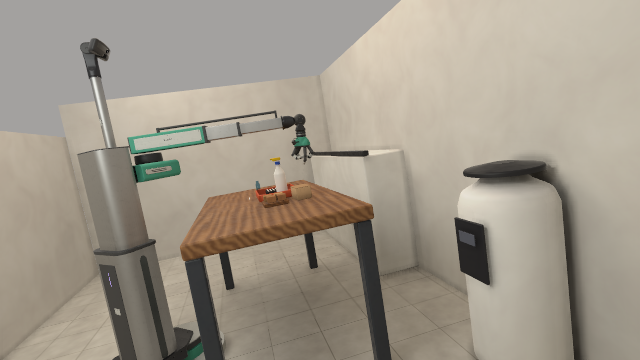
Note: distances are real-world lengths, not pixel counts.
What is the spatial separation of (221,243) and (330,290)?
139.4cm

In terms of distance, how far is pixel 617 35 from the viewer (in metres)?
1.101

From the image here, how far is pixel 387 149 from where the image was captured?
2889 millimetres

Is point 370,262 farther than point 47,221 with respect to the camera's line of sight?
No

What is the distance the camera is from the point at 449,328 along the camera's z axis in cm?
185.3

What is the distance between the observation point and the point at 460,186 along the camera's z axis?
79.77 inches

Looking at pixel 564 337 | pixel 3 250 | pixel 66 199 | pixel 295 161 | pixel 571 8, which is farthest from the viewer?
pixel 295 161

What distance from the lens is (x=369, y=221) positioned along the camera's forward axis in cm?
153.4

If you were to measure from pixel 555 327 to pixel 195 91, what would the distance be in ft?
13.089

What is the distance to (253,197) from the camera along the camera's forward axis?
7.797 feet

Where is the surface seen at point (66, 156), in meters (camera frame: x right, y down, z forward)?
(-2.774, -0.257, 3.719)

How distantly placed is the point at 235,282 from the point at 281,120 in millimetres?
1729

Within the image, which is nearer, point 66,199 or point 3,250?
point 3,250

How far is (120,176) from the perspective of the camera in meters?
1.637

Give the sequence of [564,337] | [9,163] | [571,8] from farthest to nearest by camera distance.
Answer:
[9,163] → [564,337] → [571,8]

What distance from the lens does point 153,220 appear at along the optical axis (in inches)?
159.46

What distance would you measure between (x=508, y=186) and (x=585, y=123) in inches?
13.42

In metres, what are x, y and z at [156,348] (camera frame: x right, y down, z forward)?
(-0.816, 0.841, 1.697)

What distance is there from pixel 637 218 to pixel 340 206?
1.068m

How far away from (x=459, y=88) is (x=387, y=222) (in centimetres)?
115.0

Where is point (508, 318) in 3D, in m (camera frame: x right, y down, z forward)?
(0.771, 0.566, 1.390)

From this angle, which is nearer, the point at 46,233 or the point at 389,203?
the point at 389,203

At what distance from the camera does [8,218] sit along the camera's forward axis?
262.5cm
